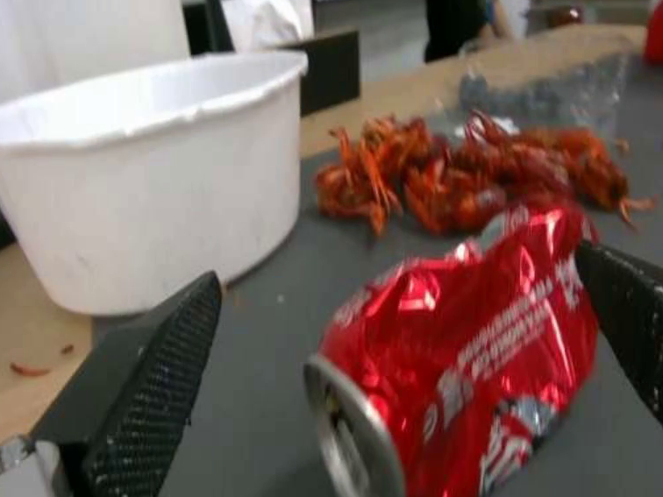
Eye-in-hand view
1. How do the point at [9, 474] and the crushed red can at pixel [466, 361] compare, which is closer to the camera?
the point at [9, 474]
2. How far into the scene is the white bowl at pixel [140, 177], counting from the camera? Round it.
about 0.22 m
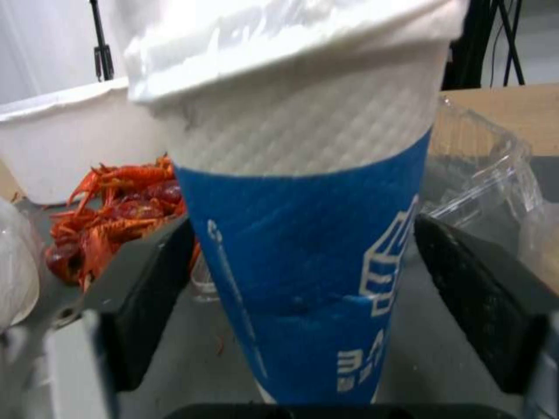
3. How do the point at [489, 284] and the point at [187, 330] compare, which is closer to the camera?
the point at [489, 284]
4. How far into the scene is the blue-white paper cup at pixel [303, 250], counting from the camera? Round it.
about 0.07 m
